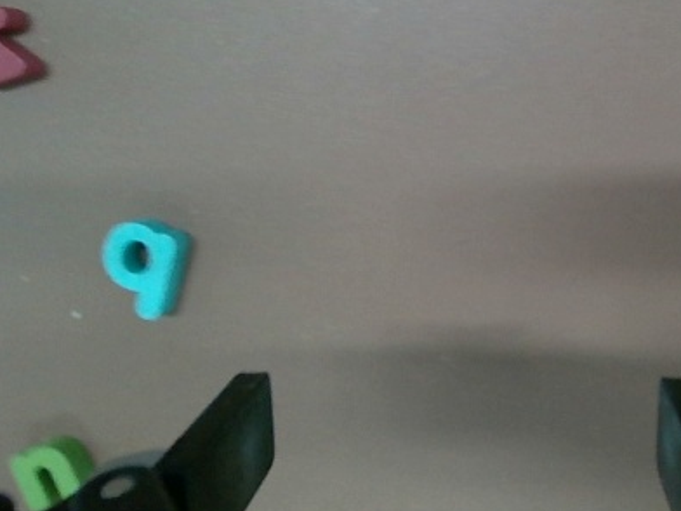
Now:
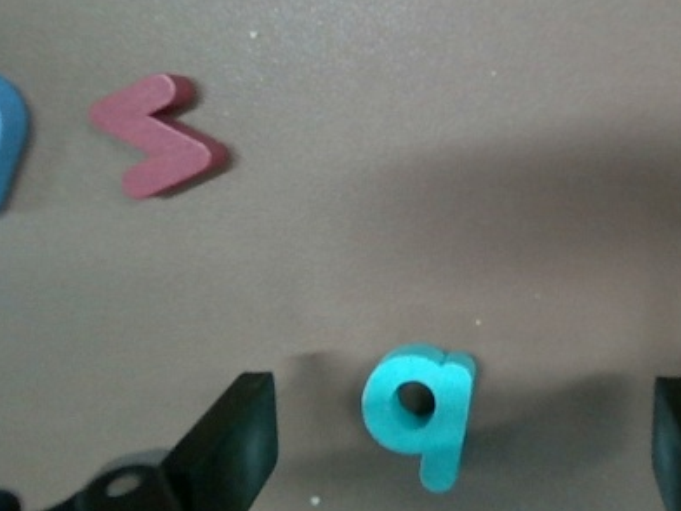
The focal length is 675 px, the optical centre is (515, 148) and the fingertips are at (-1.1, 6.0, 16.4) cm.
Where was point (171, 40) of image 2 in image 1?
out of view
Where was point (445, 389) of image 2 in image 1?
[158, 249]
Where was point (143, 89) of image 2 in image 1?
out of view
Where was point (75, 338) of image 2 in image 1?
out of view
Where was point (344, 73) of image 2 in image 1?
[128, 26]
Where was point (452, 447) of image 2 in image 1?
[157, 289]
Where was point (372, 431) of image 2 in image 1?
[107, 270]
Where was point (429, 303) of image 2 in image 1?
[167, 192]
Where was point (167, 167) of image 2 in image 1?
out of view
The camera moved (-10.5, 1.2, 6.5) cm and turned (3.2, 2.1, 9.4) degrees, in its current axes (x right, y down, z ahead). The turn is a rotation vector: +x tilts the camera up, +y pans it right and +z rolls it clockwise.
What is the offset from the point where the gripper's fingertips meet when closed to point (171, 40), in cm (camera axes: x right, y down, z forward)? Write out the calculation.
Match in image 1: out of view, so can't triangulate
Depth ≈ 15.8 cm
Right of the camera = (x − centre x) × depth / focal length = (171 − 515) × 15.8 / 675 = -8.1 cm
Down from the camera = (y − centre y) × depth / focal length = (40 − 148) × 15.8 / 675 = -2.5 cm
Offset = (right, down, depth) − fingertips = (-8.1, -2.5, 15.8) − (-1.1, 6.0, 16.4) = (-7.0, -8.5, -0.6) cm
Between the fingers? no
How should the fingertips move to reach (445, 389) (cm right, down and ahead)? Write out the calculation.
Match in image 1: (158, 249)
Lens distortion: small
Without the rotation = (158, 249) rotated by (-3.2, -2.1, -9.4) degrees = (146, 351)
Shift in x = 146 − 445 = -299 px
Pixels from centre = 146 − 515 = -369 px
Depth = (focal length × move right − pixels from centre × move ahead) / shift = (675 × (-10.5) − (-369) × 6.5) / (-299) = (-7087.5 − (-2398.5)) / (-299) = -4689 / (-299) = 15.7 cm
Right of the camera = (x − centre x) × depth / focal length = (445 − 515) × 15.7 / 675 = -1.6 cm
Down from the camera = (y − centre y) × depth / focal length = (389 − 148) × 15.7 / 675 = 5.6 cm
Offset = (right, down, depth) − fingertips = (-1.6, 5.6, 15.7) − (-1.1, 6.0, 16.4) = (-0.5, -0.4, -0.7) cm
Between the fingers? yes
